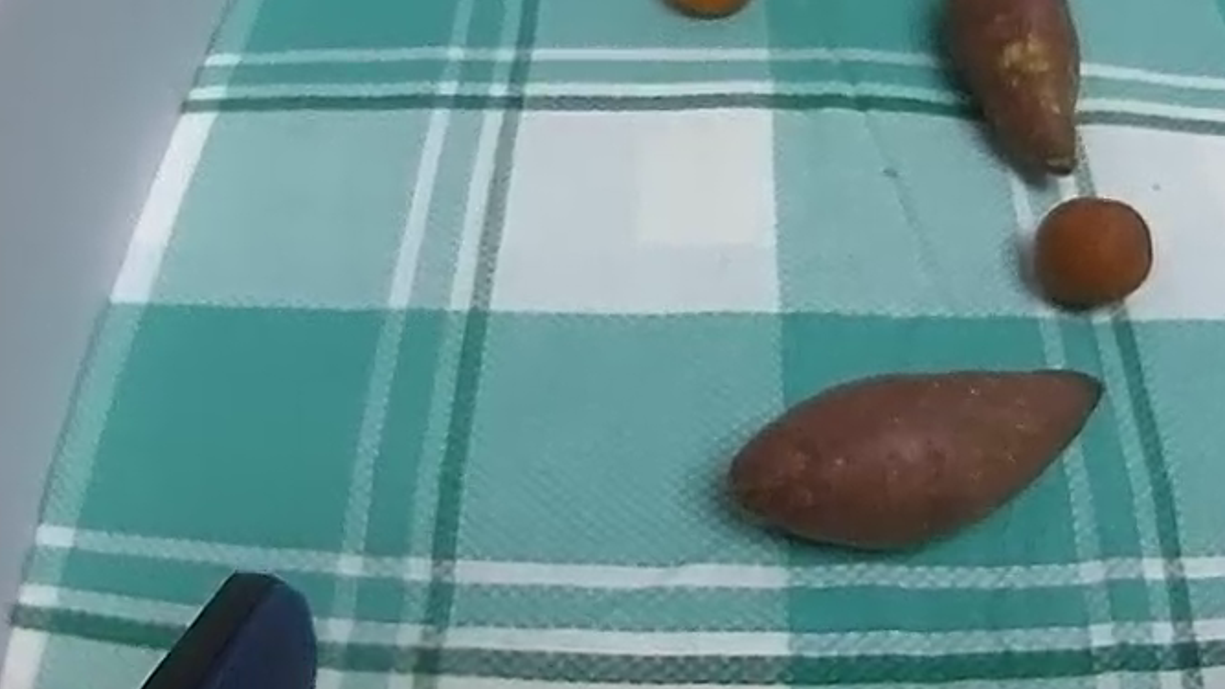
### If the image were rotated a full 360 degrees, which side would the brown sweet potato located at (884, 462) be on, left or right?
right

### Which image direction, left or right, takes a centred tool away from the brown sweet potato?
left

